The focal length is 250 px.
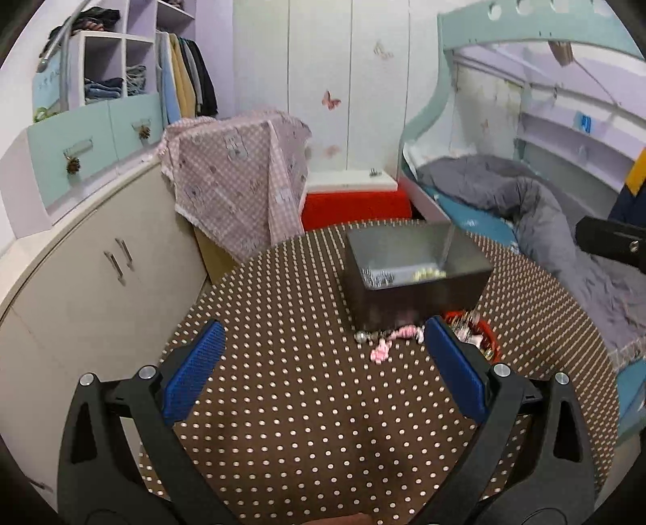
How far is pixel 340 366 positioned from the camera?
206 millimetres

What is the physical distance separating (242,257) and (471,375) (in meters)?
1.10

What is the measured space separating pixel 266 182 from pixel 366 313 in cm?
82.5

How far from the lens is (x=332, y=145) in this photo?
5.184 feet

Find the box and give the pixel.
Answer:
[416,278]

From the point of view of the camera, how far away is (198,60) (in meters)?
0.95

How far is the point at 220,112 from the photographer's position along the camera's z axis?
1.27m

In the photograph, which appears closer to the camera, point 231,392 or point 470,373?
point 470,373

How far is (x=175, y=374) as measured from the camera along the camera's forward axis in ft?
0.22

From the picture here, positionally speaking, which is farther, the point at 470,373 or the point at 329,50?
the point at 329,50

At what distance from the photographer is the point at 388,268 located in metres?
0.31

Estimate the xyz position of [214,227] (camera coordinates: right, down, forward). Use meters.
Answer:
(-0.482, -0.098, 1.019)

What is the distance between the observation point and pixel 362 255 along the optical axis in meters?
0.29

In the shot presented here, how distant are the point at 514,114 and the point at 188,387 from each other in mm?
2416

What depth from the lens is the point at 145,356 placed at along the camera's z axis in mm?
618

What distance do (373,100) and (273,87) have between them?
0.65 meters

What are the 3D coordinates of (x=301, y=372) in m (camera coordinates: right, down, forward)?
(-0.020, 0.108, 0.201)

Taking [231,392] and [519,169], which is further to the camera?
[519,169]
